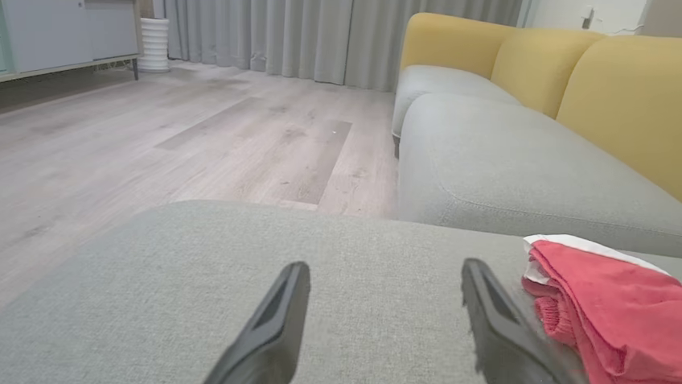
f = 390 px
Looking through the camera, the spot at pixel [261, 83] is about 11 ft away.
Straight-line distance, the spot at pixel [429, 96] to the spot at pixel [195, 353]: 5 ft.
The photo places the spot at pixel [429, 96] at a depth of 5 ft.
